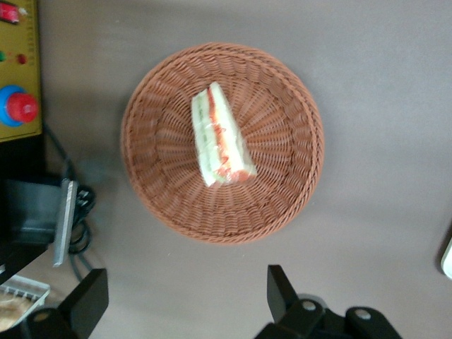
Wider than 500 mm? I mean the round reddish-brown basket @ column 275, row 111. no
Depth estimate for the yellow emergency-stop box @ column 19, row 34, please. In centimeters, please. 37.7 cm
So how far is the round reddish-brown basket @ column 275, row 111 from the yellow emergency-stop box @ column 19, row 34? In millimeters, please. 373 mm
